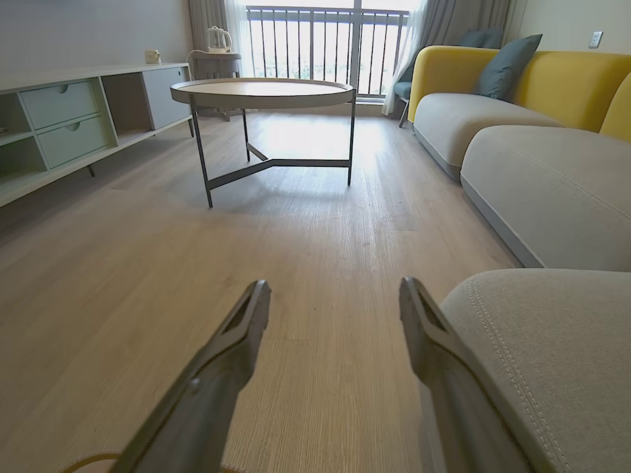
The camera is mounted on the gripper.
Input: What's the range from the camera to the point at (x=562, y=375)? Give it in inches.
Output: Around 11.3 in
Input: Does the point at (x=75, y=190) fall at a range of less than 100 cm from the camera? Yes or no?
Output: No
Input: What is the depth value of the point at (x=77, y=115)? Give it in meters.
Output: Around 1.444 m
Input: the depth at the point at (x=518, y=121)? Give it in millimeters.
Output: Around 1473 mm
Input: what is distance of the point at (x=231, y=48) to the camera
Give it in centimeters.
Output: Around 305.5 cm
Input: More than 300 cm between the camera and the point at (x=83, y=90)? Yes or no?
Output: No
